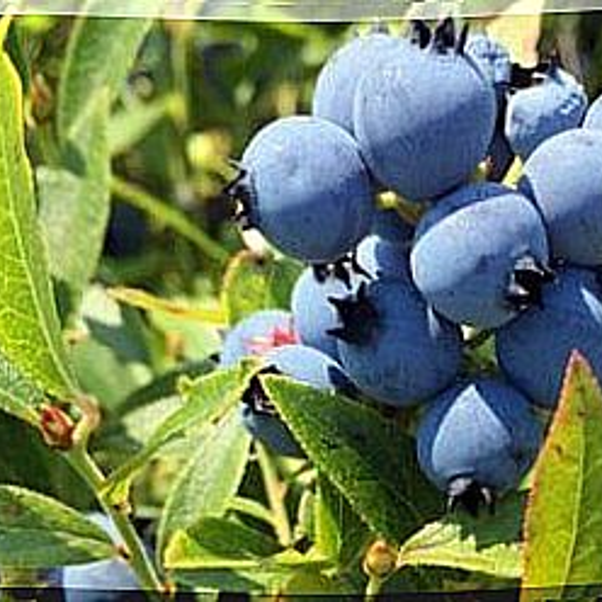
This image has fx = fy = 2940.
The blueberry at [426, 117]: how wide (millimeters)? Reply in plain English. I'd say 9 millimetres.
How far does the blueberry cluster lie from the point of view of this shot (millimeters)? Reply in plain English. About 192 millimetres from the camera.
Give me the range from the camera to the blueberry at [426, 117]. Give it in millimeters. Reply in plain English. About 192 millimetres.
Depth of the stem at [117, 523] from the viewer (millimeters)? Reply in plain English. 207 millimetres.
If I'm looking through this camera, how far away is the green leaf at [6, 222] (millimeters)? Reply in plain English. About 197 millimetres.
